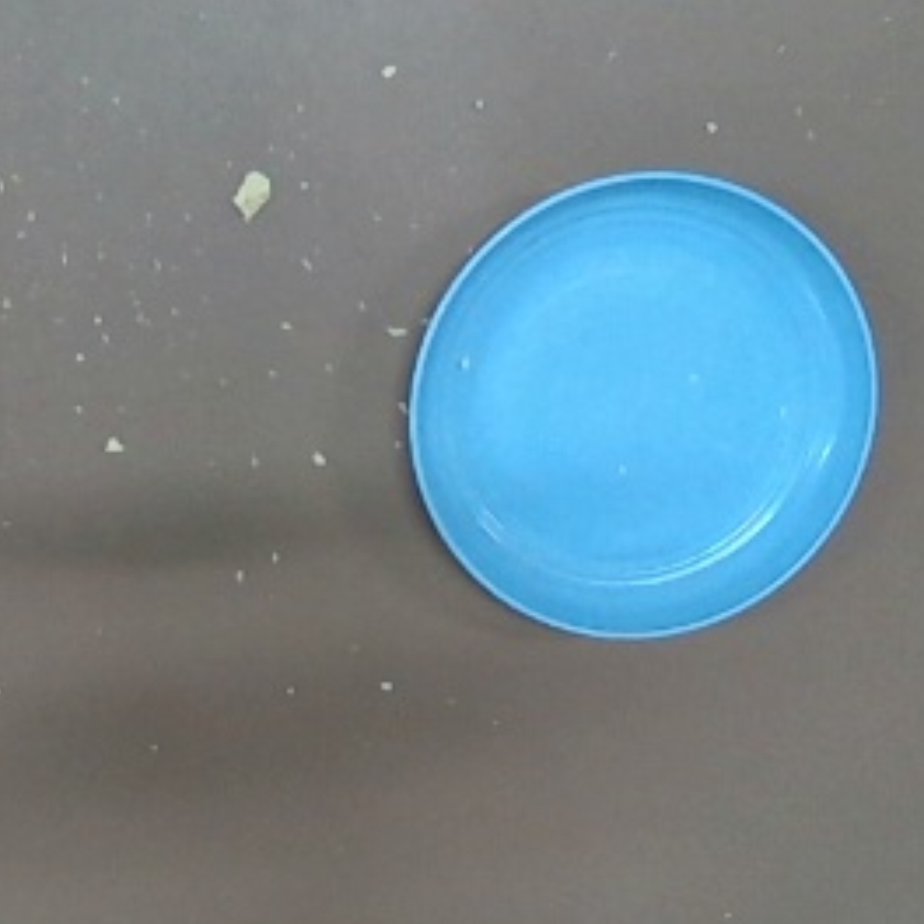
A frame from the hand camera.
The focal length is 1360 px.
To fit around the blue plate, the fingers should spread 0.20 metres.
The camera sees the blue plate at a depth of 0.58 metres.
